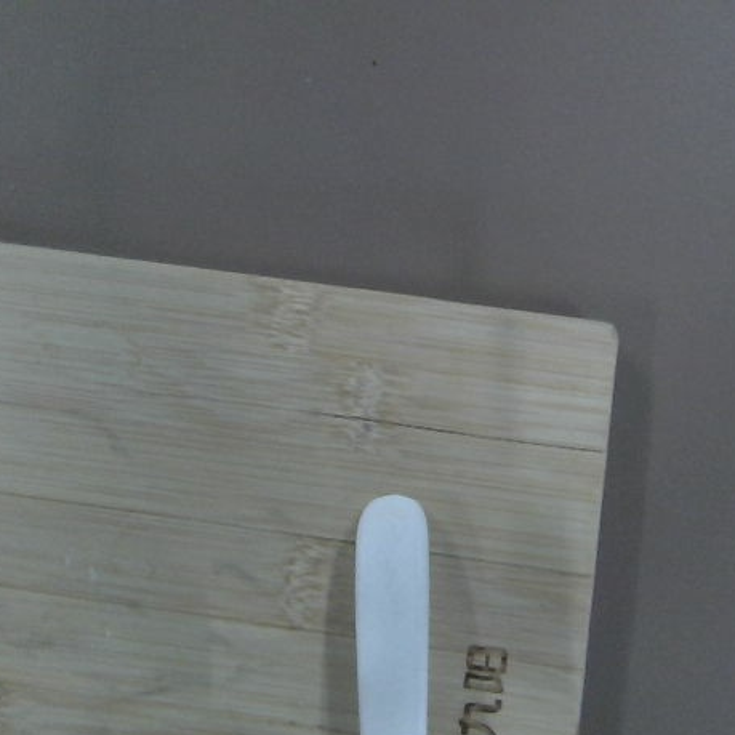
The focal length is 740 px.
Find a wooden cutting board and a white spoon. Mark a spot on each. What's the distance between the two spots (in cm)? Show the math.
Wooden cutting board: at (156, 444), depth ≈ 18.9 cm
White spoon: at (394, 527), depth ≈ 17.1 cm
Offset in the image plane ≈ 6.4 cm
Depth offset = 18.9 − 17.1 = 1.8 cm
Straight-line distance = √(offset in the image plane² + depth offset²) = √(6.4² + 1.8²) = 6.6 cm
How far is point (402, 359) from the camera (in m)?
0.19
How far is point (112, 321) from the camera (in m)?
0.19
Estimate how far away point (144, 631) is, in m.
0.18
